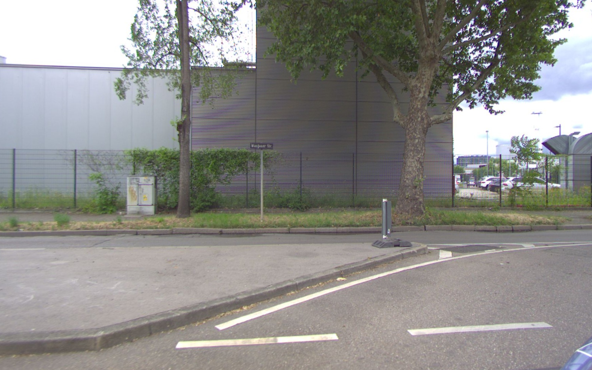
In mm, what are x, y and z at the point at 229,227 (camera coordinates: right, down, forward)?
(-2174, 1347, 11833)

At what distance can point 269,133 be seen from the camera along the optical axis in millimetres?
19310

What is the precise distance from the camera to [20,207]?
15.8 metres

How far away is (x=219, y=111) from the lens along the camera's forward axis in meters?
19.1

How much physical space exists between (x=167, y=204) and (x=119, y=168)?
9.20 feet

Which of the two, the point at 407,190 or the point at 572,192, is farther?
the point at 572,192

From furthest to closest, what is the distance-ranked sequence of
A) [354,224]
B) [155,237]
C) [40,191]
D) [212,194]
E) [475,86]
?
[40,191] > [212,194] > [475,86] > [354,224] > [155,237]

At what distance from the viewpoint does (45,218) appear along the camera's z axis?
45.6 ft

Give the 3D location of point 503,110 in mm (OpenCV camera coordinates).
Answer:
(8875, -3056, 15137)

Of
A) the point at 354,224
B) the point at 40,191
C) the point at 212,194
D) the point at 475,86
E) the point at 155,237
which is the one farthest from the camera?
the point at 40,191

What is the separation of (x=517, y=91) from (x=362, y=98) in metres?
7.68

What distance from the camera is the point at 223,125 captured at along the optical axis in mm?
19131

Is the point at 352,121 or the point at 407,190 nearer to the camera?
the point at 407,190

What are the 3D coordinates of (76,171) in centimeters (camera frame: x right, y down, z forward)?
(-1157, -68, 1900)

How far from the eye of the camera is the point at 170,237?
406 inches

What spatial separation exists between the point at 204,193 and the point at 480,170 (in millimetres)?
13220

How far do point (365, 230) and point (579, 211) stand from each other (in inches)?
450

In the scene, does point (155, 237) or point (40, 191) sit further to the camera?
point (40, 191)

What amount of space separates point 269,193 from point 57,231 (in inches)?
399

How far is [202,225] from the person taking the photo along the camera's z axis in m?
11.9

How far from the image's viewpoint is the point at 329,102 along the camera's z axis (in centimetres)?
1957

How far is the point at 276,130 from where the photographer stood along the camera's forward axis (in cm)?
1936

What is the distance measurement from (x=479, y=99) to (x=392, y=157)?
5.47m
